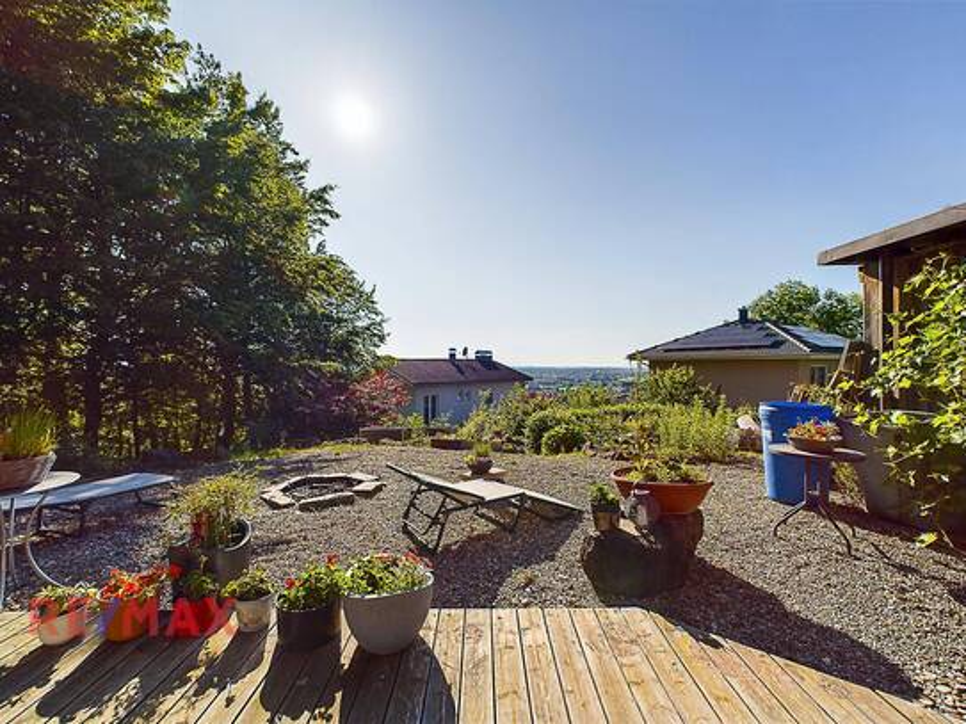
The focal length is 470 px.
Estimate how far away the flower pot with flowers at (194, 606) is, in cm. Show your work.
Edges: (194, 568), (194, 638)
Real size: about 34.5 cm
Apparent size = 638 - 568 = 70 px
Depth = focal length * real size / apparent size = 470 * 34.5 / 70 = 231.6 cm
